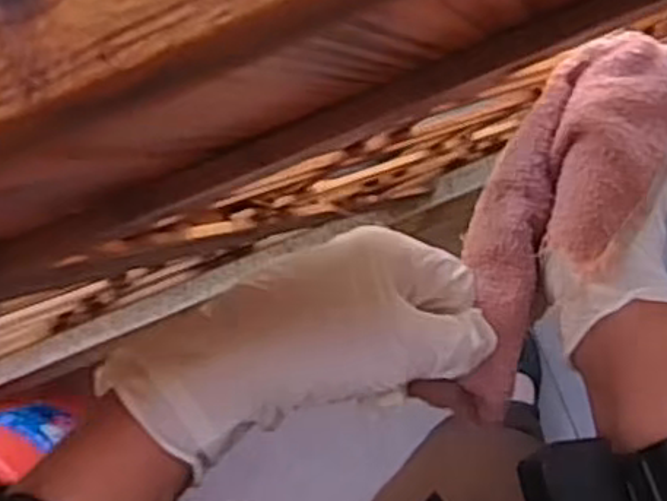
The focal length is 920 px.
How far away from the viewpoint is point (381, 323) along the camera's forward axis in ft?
1.12

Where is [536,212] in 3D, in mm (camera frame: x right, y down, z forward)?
(86, -16, 388)

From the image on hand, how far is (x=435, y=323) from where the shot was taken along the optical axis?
1.148 feet

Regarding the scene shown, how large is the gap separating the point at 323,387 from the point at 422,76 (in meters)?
0.11

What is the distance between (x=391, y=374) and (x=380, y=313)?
23 mm

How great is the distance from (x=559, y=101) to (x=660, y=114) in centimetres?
4.5

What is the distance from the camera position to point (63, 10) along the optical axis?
0.515ft

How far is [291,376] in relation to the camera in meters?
0.34

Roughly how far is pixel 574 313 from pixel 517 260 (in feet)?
0.13

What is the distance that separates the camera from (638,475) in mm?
341

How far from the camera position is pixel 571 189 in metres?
0.37

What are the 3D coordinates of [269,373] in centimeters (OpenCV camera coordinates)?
(-1.9, 4.2, 33.7)

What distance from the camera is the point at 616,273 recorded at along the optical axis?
34.6cm

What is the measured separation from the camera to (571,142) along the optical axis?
378mm

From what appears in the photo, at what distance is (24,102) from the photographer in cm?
16.1

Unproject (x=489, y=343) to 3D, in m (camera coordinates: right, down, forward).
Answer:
(0.064, 0.038, 0.373)
